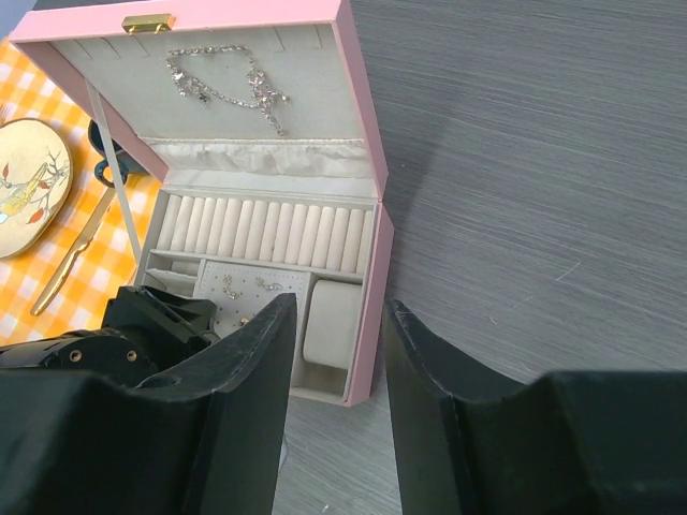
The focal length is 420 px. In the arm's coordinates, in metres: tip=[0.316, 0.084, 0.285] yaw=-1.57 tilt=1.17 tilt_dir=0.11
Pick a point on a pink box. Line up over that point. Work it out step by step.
Pink box: pixel (218, 150)
Where the gripper would land: (410, 352)
Gap right in the image ≈ -0.147 m
Gap up in the image ≈ 0.165 m
Image right, in the arm's axes = (cos(yaw), sin(yaw)) = (cos(-1.57), sin(-1.57)) = (0.001, -1.000)
Image up, in the arm's axes = (-sin(yaw), cos(yaw)) = (1.000, 0.001)
Move = gap right · image right + gap up · image up = -0.147 · (0.001, -1.000) + 0.165 · (1.000, 0.001) = (0.165, 0.147) m
New position = tip + move = (0.316, 0.084) + (0.165, 0.147) = (0.481, 0.231) m
Length of the move = √(0.165² + 0.147²) = 0.221 m
Lined up to begin with (within 0.02 m)? 0.221 ≥ 0.02, so no
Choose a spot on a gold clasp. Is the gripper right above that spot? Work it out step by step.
Gold clasp: pixel (156, 24)
Where the gripper would land: (410, 352)
Gap right in the image ≈ -0.110 m
Gap up in the image ≈ 0.164 m
Image right, in the arm's axes = (cos(yaw), sin(yaw)) = (cos(-1.57), sin(-1.57)) = (0.001, -1.000)
Image up, in the arm's axes = (-sin(yaw), cos(yaw)) = (1.000, 0.001)
Move = gap right · image right + gap up · image up = -0.110 · (0.001, -1.000) + 0.164 · (1.000, 0.001) = (0.164, 0.110) m
New position = tip + move = (0.316, 0.084) + (0.164, 0.110) = (0.480, 0.194) m
Length of the move = √(0.164² + 0.110²) = 0.197 m
Lined up (within 0.02 m)? 0.197 ≥ 0.02, so no
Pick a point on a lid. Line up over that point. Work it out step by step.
Lid: pixel (253, 86)
Where the gripper would land: (410, 352)
Gap right in the image ≈ -0.079 m
Gap up in the image ≈ 0.163 m
Image right, in the arm's axes = (cos(yaw), sin(yaw)) = (cos(-1.57), sin(-1.57)) = (0.001, -1.000)
Image up, in the arm's axes = (-sin(yaw), cos(yaw)) = (1.000, 0.001)
Move = gap right · image right + gap up · image up = -0.079 · (0.001, -1.000) + 0.163 · (1.000, 0.001) = (0.163, 0.079) m
New position = tip + move = (0.316, 0.084) + (0.163, 0.079) = (0.479, 0.163) m
Length of the move = √(0.163² + 0.079²) = 0.181 m
Lined up to begin with (within 0.02 m)? 0.181 ≥ 0.02, so no
